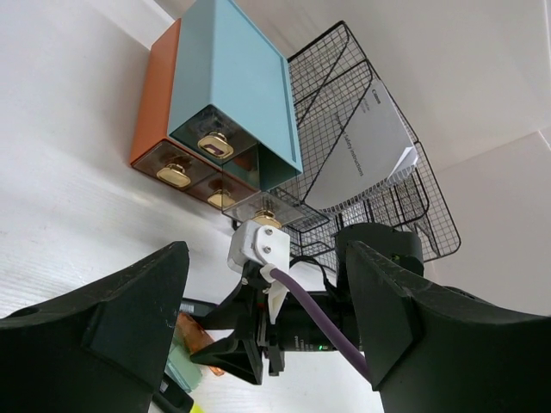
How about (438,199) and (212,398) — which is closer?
(212,398)

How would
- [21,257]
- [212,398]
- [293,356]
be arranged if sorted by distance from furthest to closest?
[293,356] → [212,398] → [21,257]

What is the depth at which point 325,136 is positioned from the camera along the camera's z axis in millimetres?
615

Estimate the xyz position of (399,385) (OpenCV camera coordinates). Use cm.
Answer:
(3.1, 4.5, 8.6)

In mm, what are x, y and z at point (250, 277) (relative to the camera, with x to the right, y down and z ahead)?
(-21, 51, 259)

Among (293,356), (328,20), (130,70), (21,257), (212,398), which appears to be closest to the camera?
(21,257)

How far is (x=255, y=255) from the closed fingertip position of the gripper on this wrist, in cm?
10.9

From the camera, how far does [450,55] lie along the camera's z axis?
702 millimetres

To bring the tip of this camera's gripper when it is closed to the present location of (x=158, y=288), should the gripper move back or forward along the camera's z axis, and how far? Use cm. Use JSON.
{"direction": "back", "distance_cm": 3.6}

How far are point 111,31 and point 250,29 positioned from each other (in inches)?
7.63

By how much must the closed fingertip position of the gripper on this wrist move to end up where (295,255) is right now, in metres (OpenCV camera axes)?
(0.039, 0.067, 0.480)

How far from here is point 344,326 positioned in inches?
11.49

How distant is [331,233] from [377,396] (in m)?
0.67

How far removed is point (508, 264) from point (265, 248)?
794 millimetres

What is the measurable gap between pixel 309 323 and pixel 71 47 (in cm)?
41.6

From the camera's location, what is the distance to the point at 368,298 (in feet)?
0.37

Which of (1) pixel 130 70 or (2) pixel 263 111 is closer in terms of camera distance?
(2) pixel 263 111

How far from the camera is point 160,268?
115mm

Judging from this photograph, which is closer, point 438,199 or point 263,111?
point 263,111

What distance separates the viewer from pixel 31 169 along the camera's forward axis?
1.024ft

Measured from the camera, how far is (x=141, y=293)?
0.10 m

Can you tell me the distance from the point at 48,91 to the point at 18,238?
0.17 meters

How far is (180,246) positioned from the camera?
13.9 centimetres

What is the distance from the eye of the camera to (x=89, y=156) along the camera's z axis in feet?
1.20

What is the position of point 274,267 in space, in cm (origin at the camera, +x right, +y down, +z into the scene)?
(-0.3, 4.2, 25.6)

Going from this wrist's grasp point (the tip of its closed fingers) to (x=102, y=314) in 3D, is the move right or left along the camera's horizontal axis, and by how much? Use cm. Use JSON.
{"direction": "left", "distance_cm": 3.5}

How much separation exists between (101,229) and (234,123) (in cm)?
17.7
